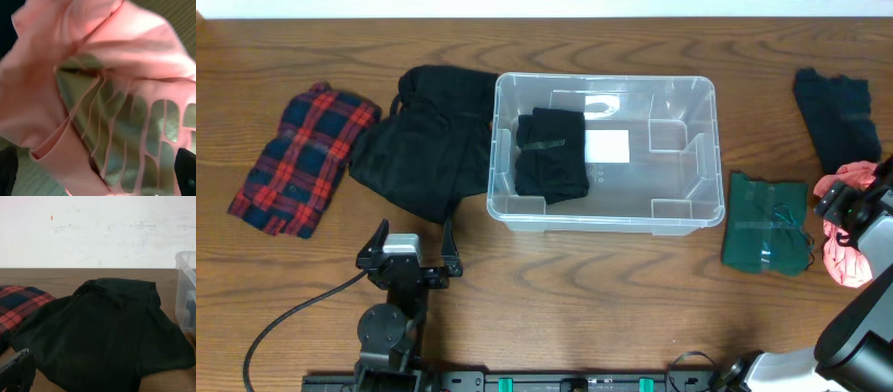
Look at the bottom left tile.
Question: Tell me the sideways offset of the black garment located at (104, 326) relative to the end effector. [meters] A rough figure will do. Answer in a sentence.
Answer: The lateral offset of the black garment located at (104, 326) from the gripper fingertips is 0.02 m to the left.

